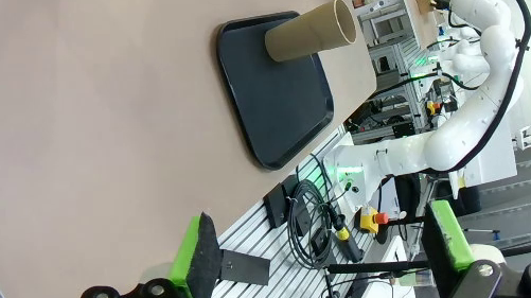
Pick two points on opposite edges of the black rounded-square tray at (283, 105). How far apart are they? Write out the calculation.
Physical size ≈ 26.6 cm
Opposite edges: (253, 18), (300, 150)
Size in pixels = √((300 - 253)² + (150 - 18)²) = 140 px
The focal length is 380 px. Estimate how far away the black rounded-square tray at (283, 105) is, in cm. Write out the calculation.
Depth = focal length × physical size / size in pixels = 380 × 26.6 / 140 = 72.2 cm
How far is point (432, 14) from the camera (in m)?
3.069
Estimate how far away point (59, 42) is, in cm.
37.0
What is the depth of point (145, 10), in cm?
49.2
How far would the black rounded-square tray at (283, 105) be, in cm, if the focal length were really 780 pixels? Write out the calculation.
Depth = focal length × physical size / size in pixels = 780 × 26.6 / 140 = 148.2 cm
